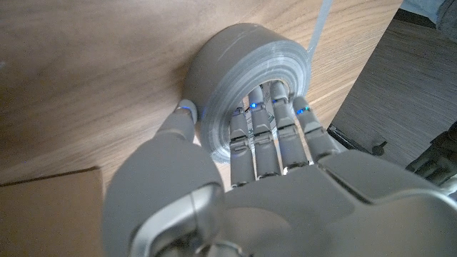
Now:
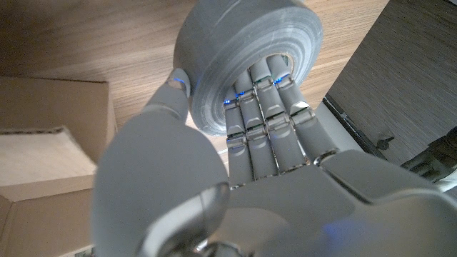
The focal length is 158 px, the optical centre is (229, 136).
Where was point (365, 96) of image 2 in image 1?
[349, 107]
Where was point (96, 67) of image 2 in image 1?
[71, 153]
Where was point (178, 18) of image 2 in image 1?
[186, 70]
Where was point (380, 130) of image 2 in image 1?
[371, 136]
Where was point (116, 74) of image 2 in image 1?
[105, 154]
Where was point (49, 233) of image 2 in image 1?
out of view
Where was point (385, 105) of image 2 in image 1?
[369, 113]
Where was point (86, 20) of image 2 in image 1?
[53, 95]
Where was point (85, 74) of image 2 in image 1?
[55, 166]
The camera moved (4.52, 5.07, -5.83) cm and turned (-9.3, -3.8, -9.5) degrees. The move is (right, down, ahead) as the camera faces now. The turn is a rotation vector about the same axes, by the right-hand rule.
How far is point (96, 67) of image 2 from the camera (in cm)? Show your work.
In image 1: (71, 153)
Lens distortion: small, but non-square pixels can throw off triangulation
Estimated depth ≈ 20.7 cm
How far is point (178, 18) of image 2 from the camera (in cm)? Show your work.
In image 1: (186, 70)
Lens distortion: small, but non-square pixels can throw off triangulation
Estimated depth ≈ 19.9 cm
